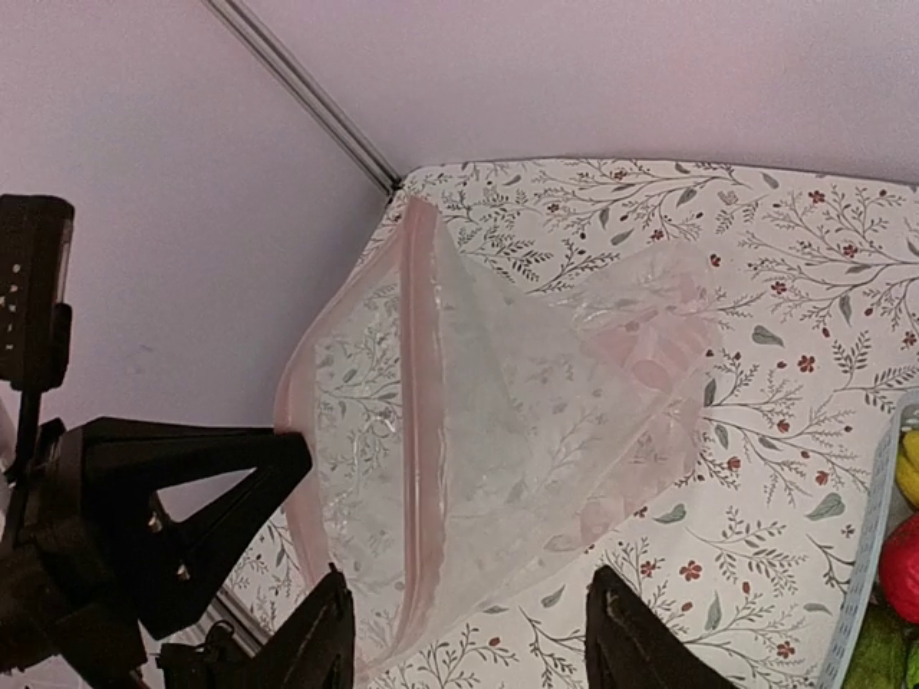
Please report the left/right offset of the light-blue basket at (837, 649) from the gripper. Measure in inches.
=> 10.9 to the right
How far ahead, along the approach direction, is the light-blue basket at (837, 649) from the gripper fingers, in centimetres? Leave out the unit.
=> 5.4
